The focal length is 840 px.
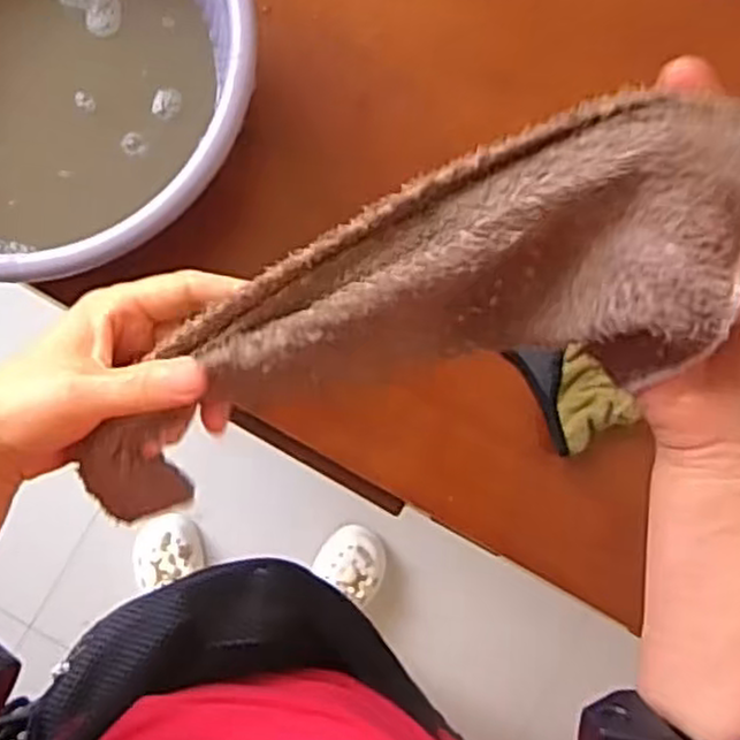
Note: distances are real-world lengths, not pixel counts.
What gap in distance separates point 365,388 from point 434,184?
0.993 ft

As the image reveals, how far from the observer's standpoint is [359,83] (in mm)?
635

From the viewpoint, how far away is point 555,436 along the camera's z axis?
624 mm

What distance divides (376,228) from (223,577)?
0.254m

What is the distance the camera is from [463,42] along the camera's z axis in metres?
0.645

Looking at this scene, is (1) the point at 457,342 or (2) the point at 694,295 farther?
(1) the point at 457,342

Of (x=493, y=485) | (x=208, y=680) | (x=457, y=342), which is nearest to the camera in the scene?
(x=457, y=342)

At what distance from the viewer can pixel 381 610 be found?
4.637 feet

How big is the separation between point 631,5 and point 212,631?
21.58 inches

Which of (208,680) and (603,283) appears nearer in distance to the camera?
(603,283)

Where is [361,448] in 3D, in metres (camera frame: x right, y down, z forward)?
(-0.008, 0.059, 0.627)

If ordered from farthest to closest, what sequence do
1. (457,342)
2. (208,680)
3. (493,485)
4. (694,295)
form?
(493,485)
(208,680)
(457,342)
(694,295)

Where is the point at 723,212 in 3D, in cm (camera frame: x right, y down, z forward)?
(12.1, -5.4, 30.7)

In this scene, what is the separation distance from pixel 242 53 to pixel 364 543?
90.4 cm

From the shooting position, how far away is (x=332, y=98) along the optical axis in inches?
24.86

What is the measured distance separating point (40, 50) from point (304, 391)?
0.997 feet

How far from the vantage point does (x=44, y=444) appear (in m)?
0.337

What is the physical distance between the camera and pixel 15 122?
1.877 ft

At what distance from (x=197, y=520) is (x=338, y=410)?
75.5 centimetres

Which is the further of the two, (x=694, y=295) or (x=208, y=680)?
(x=208, y=680)

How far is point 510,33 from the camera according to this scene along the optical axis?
649 mm

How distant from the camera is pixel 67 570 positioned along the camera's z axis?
4.151 ft

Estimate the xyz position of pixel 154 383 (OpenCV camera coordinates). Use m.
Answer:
(-0.085, 0.006, 0.319)
